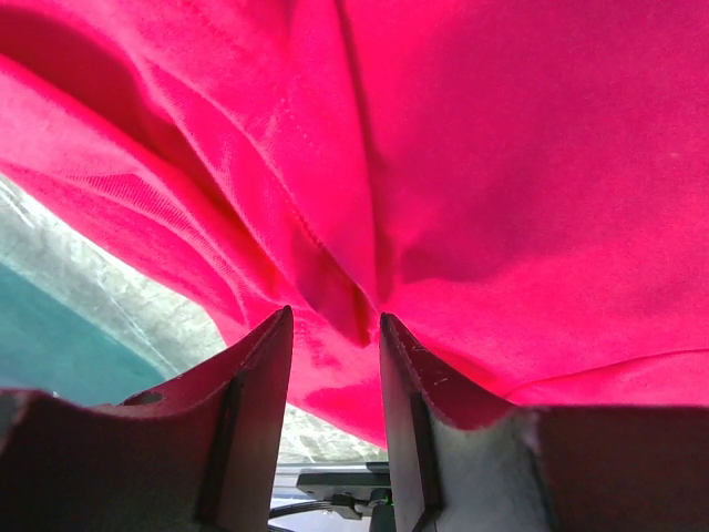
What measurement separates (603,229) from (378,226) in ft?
0.21

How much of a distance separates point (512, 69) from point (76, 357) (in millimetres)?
311

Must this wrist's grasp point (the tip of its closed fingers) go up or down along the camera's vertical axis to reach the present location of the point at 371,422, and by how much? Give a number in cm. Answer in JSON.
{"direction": "down", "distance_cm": 5.4}

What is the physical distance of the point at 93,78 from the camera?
11.1cm

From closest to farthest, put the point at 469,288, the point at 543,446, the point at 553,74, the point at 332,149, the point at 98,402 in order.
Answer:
the point at 543,446 < the point at 553,74 < the point at 332,149 < the point at 469,288 < the point at 98,402

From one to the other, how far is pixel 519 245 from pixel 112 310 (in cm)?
20.7

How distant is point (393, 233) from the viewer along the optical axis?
0.14 meters

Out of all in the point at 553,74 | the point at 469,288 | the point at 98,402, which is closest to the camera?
the point at 553,74

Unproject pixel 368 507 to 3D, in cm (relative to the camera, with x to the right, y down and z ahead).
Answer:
(1.2, 19.1, 34.5)

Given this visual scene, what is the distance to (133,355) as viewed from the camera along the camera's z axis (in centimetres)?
26.6

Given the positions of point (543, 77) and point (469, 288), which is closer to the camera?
point (543, 77)

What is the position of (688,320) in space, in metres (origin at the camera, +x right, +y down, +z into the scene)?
(0.107, 0.017, 0.137)

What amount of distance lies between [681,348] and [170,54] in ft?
0.59

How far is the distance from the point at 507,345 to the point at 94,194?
0.16 metres

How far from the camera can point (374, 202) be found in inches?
5.23

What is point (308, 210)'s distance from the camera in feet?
0.42

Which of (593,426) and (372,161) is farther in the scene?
(372,161)

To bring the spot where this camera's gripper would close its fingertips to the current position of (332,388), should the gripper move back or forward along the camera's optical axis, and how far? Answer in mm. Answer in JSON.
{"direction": "forward", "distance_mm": 60}

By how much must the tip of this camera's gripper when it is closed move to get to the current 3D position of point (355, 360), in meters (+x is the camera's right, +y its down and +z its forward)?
(0.007, 0.023, 0.045)

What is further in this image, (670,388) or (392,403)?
(670,388)

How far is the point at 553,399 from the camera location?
18.2 centimetres

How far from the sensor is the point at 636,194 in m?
0.11

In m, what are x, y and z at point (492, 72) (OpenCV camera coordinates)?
(0.032, -0.045, 0.099)

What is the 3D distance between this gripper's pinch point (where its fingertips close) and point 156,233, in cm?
7.0

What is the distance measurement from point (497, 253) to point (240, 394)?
0.300 feet

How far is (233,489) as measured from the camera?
0.258 ft

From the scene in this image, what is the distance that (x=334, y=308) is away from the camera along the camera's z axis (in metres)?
0.15
